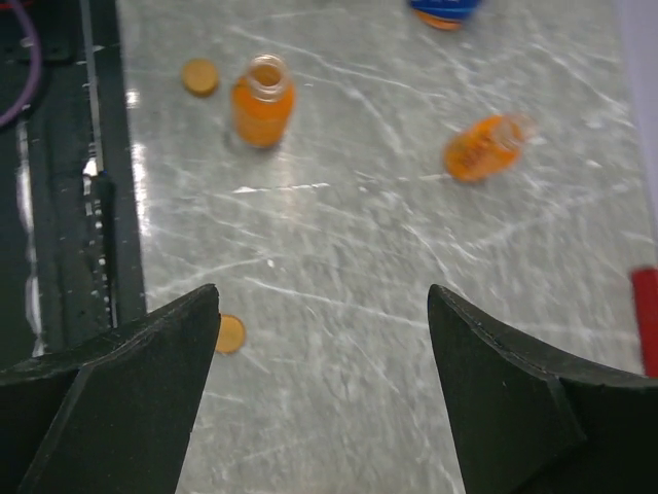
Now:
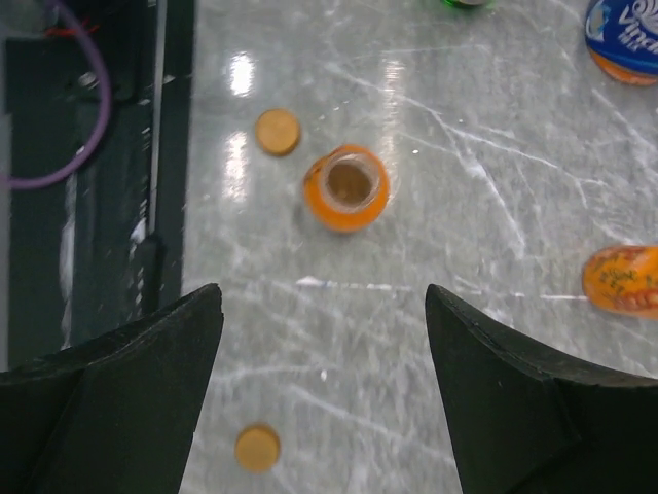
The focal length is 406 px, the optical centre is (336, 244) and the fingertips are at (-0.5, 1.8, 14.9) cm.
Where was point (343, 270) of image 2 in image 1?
[271, 177]
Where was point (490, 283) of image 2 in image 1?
[382, 173]
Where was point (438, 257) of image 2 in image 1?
[340, 159]
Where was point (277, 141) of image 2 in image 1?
[201, 83]
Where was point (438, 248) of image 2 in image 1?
[339, 152]
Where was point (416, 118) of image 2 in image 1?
[305, 61]
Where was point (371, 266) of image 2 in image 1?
[291, 171]
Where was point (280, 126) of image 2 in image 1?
[202, 70]
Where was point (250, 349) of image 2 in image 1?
[205, 253]
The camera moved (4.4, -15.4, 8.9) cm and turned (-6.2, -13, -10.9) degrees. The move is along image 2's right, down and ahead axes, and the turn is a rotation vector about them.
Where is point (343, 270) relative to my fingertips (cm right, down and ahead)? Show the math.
Same point in image 1: (271, 177)
Lens distortion: small
With the camera's turn undone = (271, 177) rotated by (6.2, 13, 10.9) degrees = (381, 129)
Parallax in y = 129 - 270 = -141 px
Pixels from centre = 129 - 244 = -115 px
Depth = (focal length * move down - pixels from centre * move ahead) / parallax = (406 * (-15.4) - (-115) * 8.9) / (-141) = (-6252.4 - (-1023.5)) / (-141) = -5228.9 / (-141) = 37.1 cm
Right of the camera = (x - centre x) * depth / focal length = (343 - 336) * 37.1 / 406 = 0.6 cm
Down from the camera = (y - centre y) * depth / focal length = (270 - 244) * 37.1 / 406 = 2.4 cm
Offset = (right, down, depth) - fingertips = (0.6, 2.4, 37.1) - (-0.5, 1.8, 14.9) = (1.1, 0.6, 22.2) cm
If I closed now, would that point be between the fingertips? no
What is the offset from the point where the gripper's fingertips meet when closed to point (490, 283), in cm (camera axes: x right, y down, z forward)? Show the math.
Same point in image 1: (382, 173)
Lens distortion: small
With the camera's turn undone = (382, 173) rotated by (6.2, 13, 10.9) degrees = (500, 141)
Parallax in y = 141 - 283 = -142 px
Pixels from centre = 141 - 244 = -103 px
Depth = (focal length * move down - pixels from centre * move ahead) / parallax = (406 * (-15.4) - (-103) * 8.9) / (-142) = (-6252.4 - (-916.7)) / (-142) = -5335.7 / (-142) = 37.6 cm
Right of the camera = (x - centre x) * depth / focal length = (490 - 336) * 37.6 / 406 = 14.3 cm
Down from the camera = (y - centre y) * depth / focal length = (283 - 244) * 37.6 / 406 = 3.6 cm
Offset = (right, down, depth) - fingertips = (14.3, 3.6, 37.6) - (-0.5, 1.8, 14.9) = (14.8, 1.8, 22.7) cm
If I closed now, would that point be between the fingertips? no
